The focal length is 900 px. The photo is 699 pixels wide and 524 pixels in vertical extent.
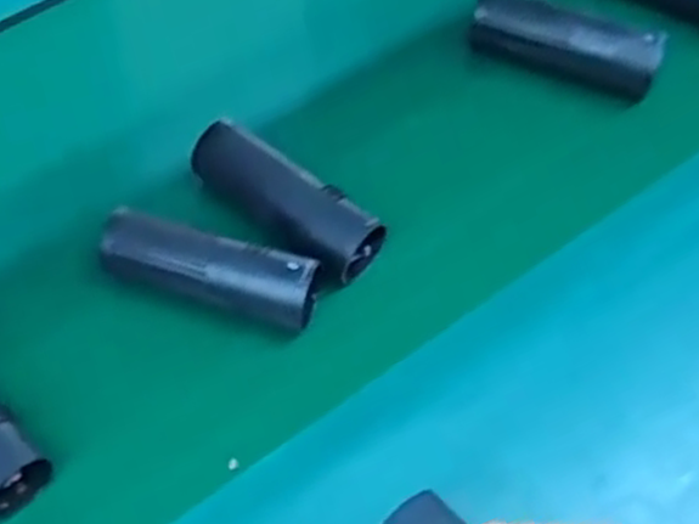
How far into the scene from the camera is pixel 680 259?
734 mm

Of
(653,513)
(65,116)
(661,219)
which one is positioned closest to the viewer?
(653,513)

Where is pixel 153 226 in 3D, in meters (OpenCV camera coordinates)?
(-0.146, -0.026, 0.660)

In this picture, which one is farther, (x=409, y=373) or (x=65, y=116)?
(x=65, y=116)

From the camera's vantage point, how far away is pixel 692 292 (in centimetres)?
71.9

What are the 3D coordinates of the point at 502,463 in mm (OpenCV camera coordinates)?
(110, 146, 659)

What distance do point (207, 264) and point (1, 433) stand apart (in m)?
0.18

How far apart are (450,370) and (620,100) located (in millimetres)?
287

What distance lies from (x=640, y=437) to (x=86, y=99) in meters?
0.73

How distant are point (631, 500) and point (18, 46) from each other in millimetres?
796

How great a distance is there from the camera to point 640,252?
0.74 meters

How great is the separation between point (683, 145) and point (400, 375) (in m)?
0.32

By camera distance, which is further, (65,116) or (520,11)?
(65,116)

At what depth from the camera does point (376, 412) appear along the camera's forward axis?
68.7 centimetres

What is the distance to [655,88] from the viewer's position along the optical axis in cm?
79.3

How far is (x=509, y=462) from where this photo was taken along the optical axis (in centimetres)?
65.9

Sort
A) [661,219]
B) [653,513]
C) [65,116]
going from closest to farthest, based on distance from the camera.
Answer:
1. [653,513]
2. [661,219]
3. [65,116]

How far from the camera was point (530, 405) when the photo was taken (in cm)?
67.7

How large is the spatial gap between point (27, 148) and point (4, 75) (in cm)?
8.6

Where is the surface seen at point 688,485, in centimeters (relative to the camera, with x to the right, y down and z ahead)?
(22.6, 15.0, 62.0)

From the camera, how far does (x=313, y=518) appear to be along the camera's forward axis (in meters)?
0.67

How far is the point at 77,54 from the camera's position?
3.408 ft
